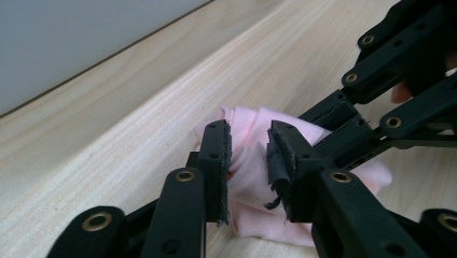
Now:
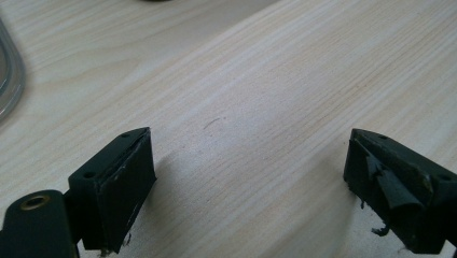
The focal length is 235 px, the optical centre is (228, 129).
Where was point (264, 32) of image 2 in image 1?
[114, 163]
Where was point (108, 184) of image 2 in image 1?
on the gripper
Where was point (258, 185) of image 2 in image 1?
out of view
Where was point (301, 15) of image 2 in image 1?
[158, 131]
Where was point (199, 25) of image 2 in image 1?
[26, 163]
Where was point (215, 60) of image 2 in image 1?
[45, 220]
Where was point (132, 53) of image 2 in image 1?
out of view
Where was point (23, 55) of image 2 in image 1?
out of view
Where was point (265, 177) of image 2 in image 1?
out of view
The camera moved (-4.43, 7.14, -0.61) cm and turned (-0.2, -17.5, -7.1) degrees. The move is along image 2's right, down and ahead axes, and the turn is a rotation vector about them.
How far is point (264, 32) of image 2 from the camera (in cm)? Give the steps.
Match in image 1: (114, 163)
Lens distortion: small
Corrected for the turn = (114, 163) rotated by (0.2, 17.5, 7.1) degrees = (190, 150)
Disparity in y = 150 - 32 = 118 px
Pixels from centre = 150 - 129 = 21 px
Depth = (focal length × move down - pixels from centre × move ahead) / disparity = (235 × 7.14 - 21 × (-0.61)) / 118 = (1677.9 - (-12.81)) / 118 = 1690.71 / 118 = 14.3 cm
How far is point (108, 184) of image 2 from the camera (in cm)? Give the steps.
Match in image 1: it moves with the camera, so can't triangulate
Depth ≈ 6.3 cm
